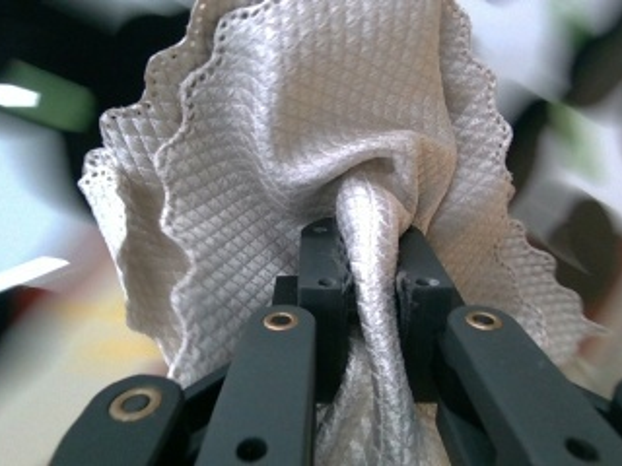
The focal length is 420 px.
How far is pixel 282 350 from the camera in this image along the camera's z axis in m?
0.07

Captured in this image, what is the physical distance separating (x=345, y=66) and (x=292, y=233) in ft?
0.13

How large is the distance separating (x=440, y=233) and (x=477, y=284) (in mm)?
22

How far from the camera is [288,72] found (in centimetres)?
8.7

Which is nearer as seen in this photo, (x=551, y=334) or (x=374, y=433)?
(x=374, y=433)

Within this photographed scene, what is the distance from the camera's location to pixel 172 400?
0.190 feet

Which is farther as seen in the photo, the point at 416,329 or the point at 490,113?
the point at 490,113

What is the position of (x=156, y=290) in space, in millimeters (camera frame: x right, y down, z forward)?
(-39, 14, 107)

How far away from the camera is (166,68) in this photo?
0.297 ft

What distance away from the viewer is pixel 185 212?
3.67 inches

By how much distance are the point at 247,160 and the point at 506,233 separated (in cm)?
7.9

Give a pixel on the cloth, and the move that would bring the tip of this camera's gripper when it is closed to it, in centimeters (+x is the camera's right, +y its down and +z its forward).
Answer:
[300, 127], offset (-1.4, -2.9, -2.0)

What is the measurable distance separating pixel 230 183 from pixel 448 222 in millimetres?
60

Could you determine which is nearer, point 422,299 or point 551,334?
point 422,299

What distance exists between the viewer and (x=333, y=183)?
0.311ft

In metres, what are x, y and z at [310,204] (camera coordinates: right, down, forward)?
(0.000, -0.006, 0.098)

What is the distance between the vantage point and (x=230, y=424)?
5.2 cm

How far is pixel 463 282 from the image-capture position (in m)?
0.12
